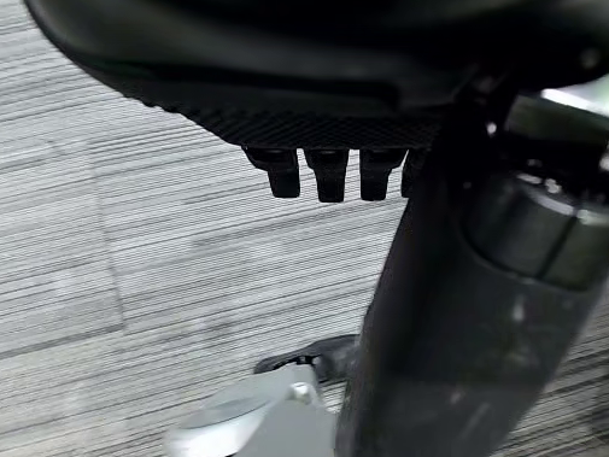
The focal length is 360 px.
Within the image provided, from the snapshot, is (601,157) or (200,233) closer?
(601,157)

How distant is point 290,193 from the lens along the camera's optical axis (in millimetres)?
163

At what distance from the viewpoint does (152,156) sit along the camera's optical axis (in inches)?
26.13

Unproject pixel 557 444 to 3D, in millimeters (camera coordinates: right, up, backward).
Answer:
(418, -357, -537)

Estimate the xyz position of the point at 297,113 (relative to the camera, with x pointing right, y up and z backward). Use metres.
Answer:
(-0.001, 0.020, -0.068)

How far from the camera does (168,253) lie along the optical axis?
626mm

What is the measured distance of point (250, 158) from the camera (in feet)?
0.406

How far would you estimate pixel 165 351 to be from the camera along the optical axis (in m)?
0.593

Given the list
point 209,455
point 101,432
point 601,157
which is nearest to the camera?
point 601,157

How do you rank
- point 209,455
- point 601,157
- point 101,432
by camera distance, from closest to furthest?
1. point 601,157
2. point 209,455
3. point 101,432

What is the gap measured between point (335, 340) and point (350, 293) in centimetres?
7.9

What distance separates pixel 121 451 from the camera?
56.8 centimetres

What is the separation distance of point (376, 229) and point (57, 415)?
0.566 m

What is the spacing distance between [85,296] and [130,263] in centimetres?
8.2

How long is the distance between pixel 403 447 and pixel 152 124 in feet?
2.307

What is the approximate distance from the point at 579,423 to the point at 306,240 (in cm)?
55.4

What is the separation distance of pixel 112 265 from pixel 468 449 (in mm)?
656

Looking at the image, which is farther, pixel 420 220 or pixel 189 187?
pixel 189 187

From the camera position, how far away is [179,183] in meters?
0.651

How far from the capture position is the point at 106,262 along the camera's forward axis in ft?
2.060

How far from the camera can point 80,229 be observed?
0.641 m

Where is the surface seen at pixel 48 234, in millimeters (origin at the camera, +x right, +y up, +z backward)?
(-399, -12, -641)

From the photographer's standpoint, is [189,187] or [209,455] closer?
[209,455]
